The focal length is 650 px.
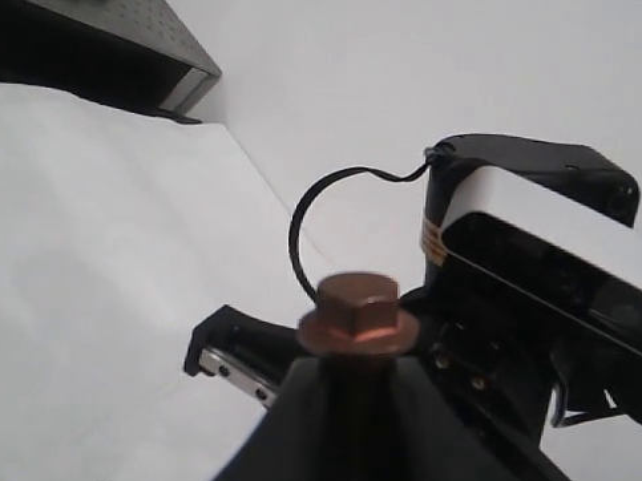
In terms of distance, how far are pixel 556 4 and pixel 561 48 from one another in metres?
0.050

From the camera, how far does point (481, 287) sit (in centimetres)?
22.9

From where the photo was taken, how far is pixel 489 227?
19.6 centimetres

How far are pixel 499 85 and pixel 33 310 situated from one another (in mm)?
570

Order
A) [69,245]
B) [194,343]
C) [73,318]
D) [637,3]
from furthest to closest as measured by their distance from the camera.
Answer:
1. [637,3]
2. [69,245]
3. [73,318]
4. [194,343]

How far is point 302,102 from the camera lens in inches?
34.01

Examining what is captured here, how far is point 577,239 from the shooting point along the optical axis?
0.618ft

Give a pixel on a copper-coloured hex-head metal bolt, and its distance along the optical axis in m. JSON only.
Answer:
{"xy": [359, 315], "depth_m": 0.097}

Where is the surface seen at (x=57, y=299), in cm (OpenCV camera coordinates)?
(-16.8, 3.8, 43.0)

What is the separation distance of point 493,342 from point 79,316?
0.992ft

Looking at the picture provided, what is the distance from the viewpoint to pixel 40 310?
1.353 ft

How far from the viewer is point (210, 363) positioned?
223 millimetres

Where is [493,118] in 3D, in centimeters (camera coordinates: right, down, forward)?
(20.5, -14.5, 77.0)

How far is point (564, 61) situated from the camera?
73.7 cm

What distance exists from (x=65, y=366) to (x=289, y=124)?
1.769ft

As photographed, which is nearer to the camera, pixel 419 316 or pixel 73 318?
pixel 419 316

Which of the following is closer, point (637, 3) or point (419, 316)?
point (419, 316)

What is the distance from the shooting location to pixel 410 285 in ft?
2.679
